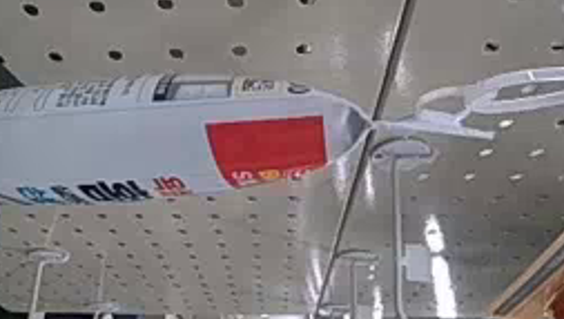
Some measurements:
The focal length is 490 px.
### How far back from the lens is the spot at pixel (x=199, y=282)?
Approximately 20.0 in.

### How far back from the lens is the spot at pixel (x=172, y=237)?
Approximately 15.7 in.

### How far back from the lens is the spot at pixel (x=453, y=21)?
Approximately 8.1 in.

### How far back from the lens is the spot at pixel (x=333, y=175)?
Approximately 12.5 in.

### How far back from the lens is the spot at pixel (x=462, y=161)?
Approximately 12.0 in.

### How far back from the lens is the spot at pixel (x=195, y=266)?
Approximately 18.2 in.

